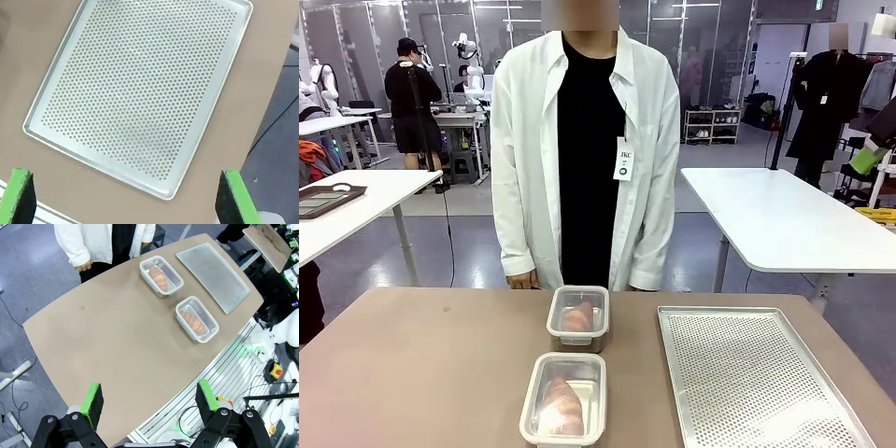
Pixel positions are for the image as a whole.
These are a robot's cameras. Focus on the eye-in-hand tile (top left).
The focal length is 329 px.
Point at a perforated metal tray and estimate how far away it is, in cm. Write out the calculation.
Pixel: (146, 66)
Edges: (65, 36), (215, 104)
Apparent size = √((215 - 65)² + (104 - 36)²) = 165 px
Actual size ≈ 30.8 cm
Depth = focal length · actual size / apparent size = 329 · 30.8 / 165 = 61.4 cm
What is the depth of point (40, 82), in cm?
61.3
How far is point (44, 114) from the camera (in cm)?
60.2
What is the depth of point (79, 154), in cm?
58.8
